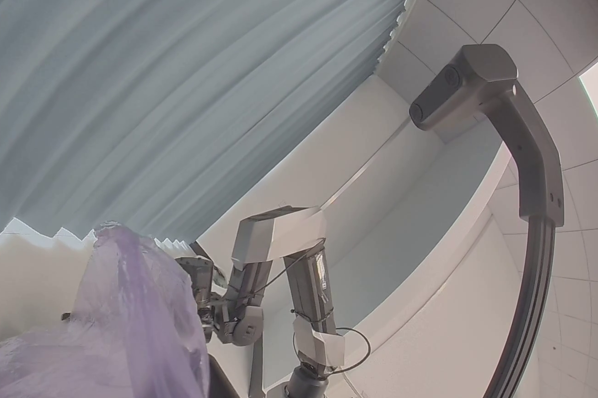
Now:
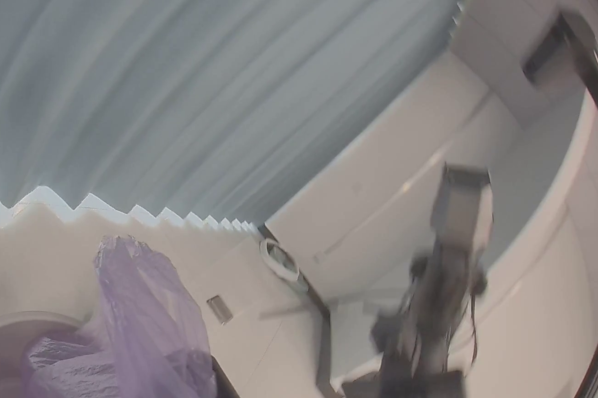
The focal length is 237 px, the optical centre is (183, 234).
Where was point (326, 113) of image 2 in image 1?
[249, 139]
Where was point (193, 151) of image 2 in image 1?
[116, 177]
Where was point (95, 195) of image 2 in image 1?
[20, 220]
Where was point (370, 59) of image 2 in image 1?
[294, 89]
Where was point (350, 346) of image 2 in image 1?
[274, 353]
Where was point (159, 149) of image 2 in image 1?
[81, 177]
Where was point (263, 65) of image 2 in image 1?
[184, 98]
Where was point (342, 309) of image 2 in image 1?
[270, 318]
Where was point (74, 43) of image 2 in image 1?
out of view
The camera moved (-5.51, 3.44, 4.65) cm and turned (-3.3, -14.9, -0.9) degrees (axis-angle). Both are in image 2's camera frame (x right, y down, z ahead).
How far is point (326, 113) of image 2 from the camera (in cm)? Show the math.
Match in image 1: (249, 139)
Lens distortion: too large to triangulate
Depth ≈ 102.6 cm
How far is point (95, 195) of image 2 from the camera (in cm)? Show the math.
Match in image 1: (20, 220)
Lens distortion: too large to triangulate
Depth ≈ 80.7 cm
